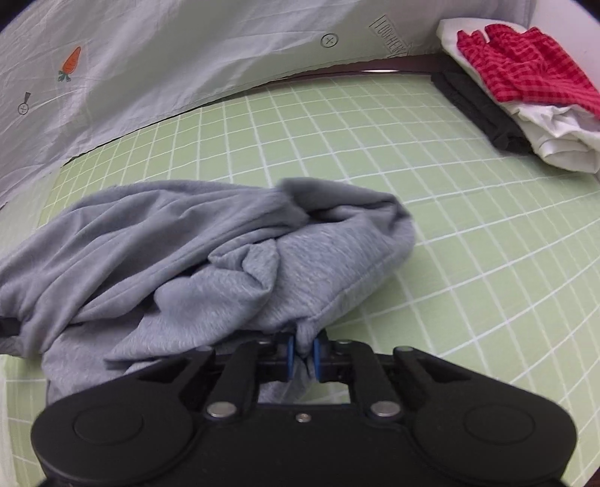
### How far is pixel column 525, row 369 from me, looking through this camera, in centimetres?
15.8 centimetres

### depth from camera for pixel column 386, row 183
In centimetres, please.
26.8 centimetres

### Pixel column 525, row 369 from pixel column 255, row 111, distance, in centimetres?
43.9 centimetres

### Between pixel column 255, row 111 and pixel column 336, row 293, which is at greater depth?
pixel column 255, row 111

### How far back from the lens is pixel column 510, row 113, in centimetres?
26.3 centimetres

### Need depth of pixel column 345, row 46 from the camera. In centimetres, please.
34.7 centimetres

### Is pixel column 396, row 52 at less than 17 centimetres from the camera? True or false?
false

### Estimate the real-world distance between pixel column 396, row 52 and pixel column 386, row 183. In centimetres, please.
33.5 centimetres

